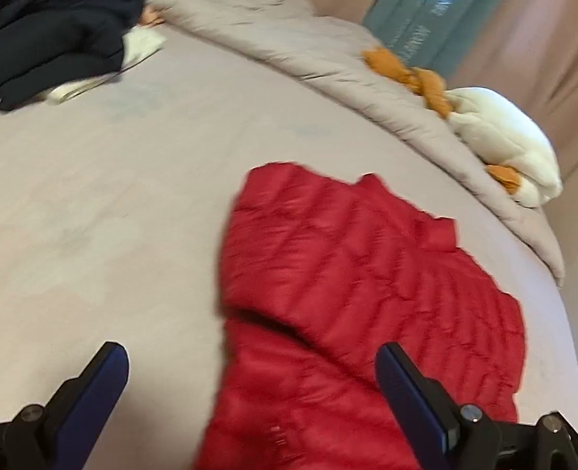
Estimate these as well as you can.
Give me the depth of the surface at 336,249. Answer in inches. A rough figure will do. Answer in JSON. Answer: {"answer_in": 10}
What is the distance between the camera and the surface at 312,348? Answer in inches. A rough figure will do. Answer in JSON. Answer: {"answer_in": 9}
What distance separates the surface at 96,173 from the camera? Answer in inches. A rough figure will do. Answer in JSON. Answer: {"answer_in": 11}
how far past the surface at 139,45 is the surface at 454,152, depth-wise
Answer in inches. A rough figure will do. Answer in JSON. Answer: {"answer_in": 11}
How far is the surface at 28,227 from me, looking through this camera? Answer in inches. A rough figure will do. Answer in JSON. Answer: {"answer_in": 9}
